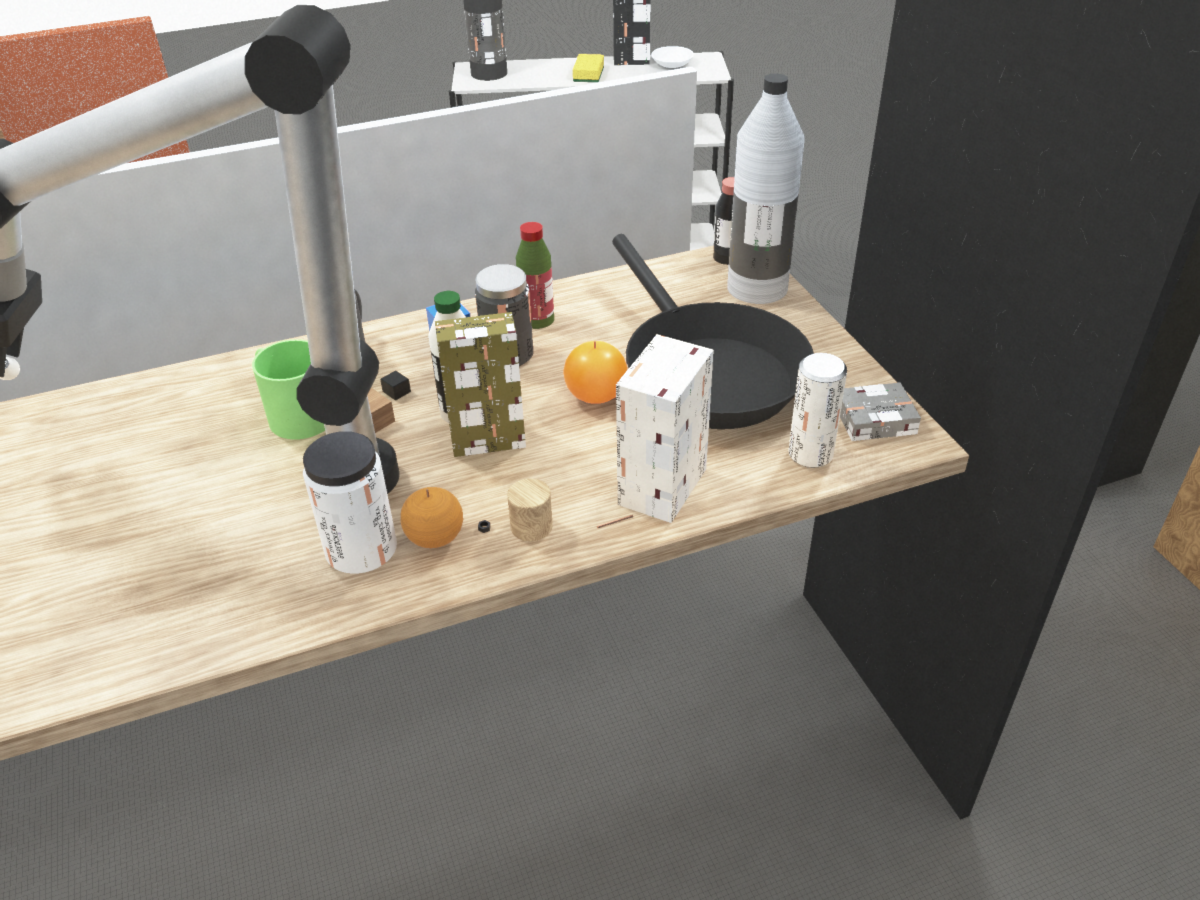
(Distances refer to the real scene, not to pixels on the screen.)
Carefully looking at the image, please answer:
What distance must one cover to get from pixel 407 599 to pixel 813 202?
2.915 meters

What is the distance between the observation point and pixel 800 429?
4.039ft

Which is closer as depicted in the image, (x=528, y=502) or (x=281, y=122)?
(x=281, y=122)

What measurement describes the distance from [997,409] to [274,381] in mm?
993

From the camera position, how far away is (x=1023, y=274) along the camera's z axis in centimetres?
141.0

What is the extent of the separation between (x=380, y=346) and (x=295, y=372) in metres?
0.148

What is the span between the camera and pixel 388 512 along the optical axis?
44.60 inches

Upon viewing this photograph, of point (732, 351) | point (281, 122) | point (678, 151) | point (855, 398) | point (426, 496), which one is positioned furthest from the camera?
point (678, 151)

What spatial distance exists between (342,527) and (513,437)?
0.266 meters

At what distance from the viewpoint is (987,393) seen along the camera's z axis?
1547 mm

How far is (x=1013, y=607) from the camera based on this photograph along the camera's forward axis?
1.619 meters

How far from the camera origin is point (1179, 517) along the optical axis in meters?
2.334

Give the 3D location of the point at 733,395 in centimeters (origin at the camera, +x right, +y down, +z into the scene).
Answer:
(17.0, -7.0, 136.4)

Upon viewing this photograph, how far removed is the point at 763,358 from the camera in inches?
56.01

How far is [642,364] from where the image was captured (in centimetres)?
113.2

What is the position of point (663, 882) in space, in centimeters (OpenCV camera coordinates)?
(11.0, 75.2, 186.0)

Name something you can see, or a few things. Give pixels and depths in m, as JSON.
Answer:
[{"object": "cylinder", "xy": [530, 509], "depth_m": 1.148}, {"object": "box", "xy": [878, 412], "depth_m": 1.296}]

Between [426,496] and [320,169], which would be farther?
[426,496]
